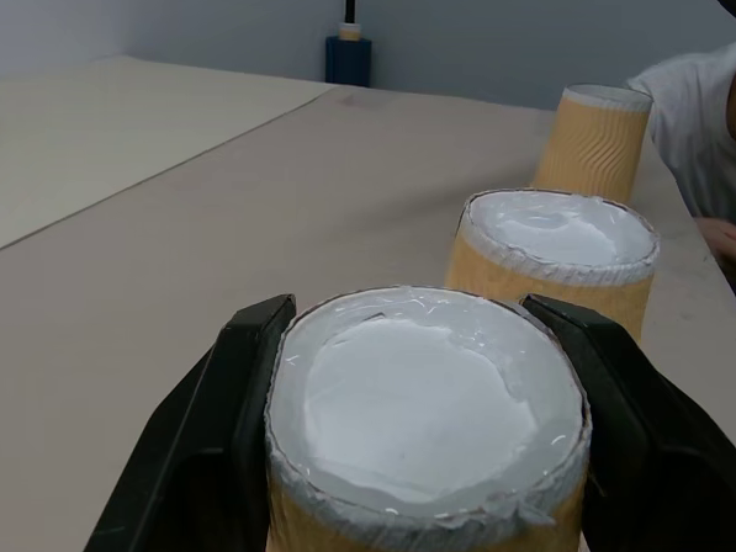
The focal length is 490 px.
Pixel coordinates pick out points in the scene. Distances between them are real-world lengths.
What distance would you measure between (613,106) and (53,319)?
1.058 feet

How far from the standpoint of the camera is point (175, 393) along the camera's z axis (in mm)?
67

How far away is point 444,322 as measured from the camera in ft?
0.27

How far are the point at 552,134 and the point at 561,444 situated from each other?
0.30 m

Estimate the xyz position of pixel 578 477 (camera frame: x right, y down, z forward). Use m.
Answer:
(0.027, 0.026, 0.062)

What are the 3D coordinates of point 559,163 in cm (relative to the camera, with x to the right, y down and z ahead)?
(12.4, -7.3, 31.6)

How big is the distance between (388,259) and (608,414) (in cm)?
21.4

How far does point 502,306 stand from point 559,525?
0.03 meters

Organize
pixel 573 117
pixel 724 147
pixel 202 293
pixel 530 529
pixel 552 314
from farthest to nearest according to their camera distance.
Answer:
pixel 724 147, pixel 573 117, pixel 202 293, pixel 552 314, pixel 530 529

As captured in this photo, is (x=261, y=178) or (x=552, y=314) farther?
(x=261, y=178)

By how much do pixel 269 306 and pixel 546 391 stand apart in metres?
0.05

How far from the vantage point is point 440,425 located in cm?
6.6

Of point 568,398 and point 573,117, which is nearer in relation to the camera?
point 568,398

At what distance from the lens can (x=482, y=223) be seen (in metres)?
0.13

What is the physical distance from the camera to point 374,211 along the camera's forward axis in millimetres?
332

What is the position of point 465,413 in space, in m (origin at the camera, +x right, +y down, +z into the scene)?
(0.014, 0.019, 0.068)

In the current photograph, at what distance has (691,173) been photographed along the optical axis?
0.83 metres

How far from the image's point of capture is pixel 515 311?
3.17 inches

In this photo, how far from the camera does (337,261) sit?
27.1 centimetres

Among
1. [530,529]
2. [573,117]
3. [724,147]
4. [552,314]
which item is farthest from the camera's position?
[724,147]

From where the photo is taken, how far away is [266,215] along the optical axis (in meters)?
0.32

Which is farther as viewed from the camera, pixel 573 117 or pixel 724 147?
pixel 724 147

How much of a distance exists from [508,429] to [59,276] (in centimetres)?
25.3
